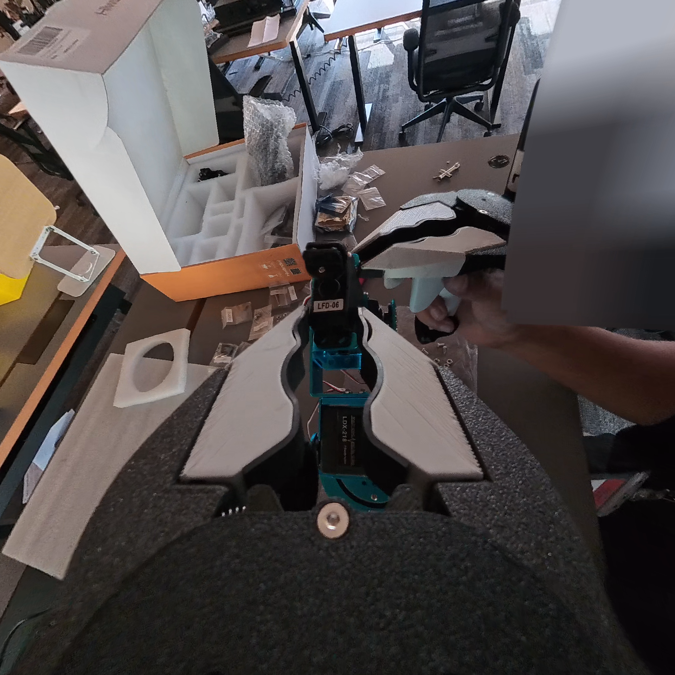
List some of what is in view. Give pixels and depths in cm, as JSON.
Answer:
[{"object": "small blue arm kit", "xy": [334, 359], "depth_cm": 15.5}, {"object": "black servo", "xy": [328, 296], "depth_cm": 13.8}, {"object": "foam sheet", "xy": [153, 365], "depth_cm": 49.6}, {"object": "brown table", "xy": [526, 394], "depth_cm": 34.9}]

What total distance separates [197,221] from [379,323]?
0.623m

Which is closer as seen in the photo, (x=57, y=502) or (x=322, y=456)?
(x=322, y=456)

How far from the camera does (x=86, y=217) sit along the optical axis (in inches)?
108.76

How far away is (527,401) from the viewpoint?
13.62 inches

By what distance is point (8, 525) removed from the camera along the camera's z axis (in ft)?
3.423

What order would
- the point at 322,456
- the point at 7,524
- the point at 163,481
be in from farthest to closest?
the point at 7,524 → the point at 322,456 → the point at 163,481

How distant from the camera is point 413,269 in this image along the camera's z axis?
170mm

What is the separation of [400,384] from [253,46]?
2692 mm

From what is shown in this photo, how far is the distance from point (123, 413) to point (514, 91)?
10.730 ft

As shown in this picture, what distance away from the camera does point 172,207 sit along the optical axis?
1.876 feet

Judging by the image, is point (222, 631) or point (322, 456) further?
point (322, 456)

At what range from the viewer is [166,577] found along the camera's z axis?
0.146 ft

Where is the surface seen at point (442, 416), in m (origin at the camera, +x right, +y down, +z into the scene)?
(0.028, 0.021, 0.077)

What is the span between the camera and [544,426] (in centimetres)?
33.1

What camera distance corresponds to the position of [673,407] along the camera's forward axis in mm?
258

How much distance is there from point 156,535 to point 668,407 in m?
0.397

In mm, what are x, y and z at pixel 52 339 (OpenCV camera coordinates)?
(-1000, 6, 995)
